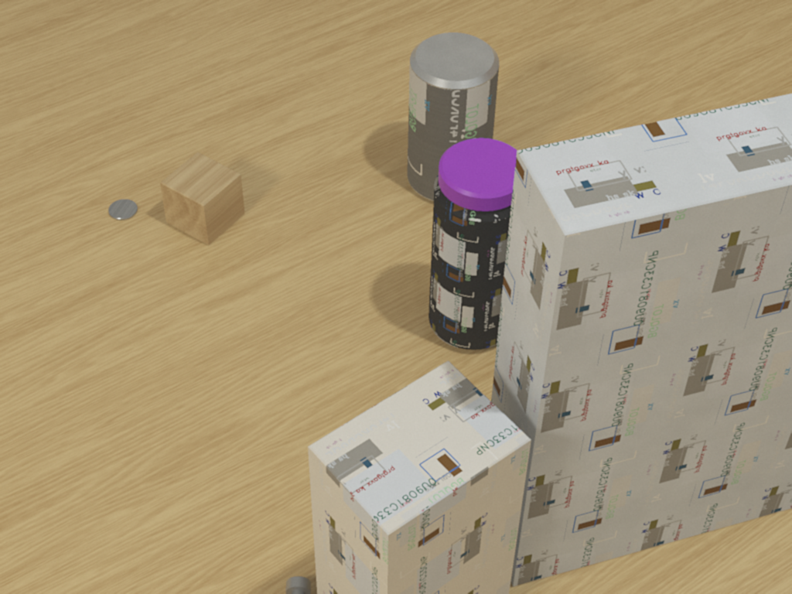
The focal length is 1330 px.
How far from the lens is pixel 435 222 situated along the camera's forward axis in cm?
88.2

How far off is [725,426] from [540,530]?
123mm

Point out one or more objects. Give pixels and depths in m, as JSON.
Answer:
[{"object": "jar", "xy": [470, 241], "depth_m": 0.865}, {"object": "can", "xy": [448, 101], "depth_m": 0.972}]

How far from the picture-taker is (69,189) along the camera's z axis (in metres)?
1.059

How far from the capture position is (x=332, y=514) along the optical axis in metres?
0.699

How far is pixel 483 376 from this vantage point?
0.935 metres

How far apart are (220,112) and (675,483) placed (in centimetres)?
52.9

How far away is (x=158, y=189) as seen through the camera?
106.0cm

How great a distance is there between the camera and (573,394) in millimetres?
690

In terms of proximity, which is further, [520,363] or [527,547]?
[527,547]

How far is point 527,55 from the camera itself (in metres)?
1.182

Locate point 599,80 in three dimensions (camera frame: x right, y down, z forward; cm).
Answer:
(17.7, -18.8, 115.9)

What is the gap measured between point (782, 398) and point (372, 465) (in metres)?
0.249

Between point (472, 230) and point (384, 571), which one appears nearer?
point (384, 571)

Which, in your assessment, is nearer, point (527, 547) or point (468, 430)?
point (468, 430)

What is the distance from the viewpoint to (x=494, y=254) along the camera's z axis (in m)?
0.874

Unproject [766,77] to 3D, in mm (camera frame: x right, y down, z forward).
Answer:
(323, -191, 1164)

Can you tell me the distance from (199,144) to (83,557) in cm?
39.2
